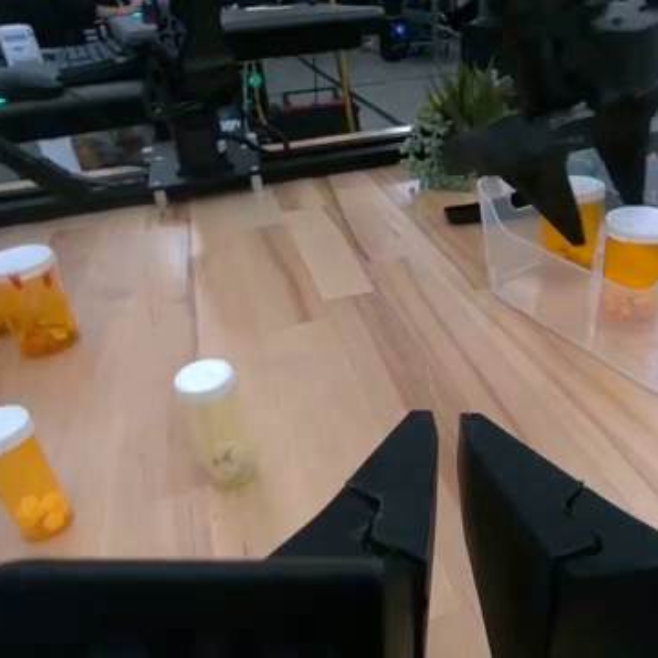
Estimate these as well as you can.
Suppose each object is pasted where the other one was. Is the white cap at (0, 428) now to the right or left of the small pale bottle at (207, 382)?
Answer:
Right
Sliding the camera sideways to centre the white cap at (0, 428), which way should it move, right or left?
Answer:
Left
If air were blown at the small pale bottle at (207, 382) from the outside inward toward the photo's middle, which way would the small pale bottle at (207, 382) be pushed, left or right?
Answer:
Right
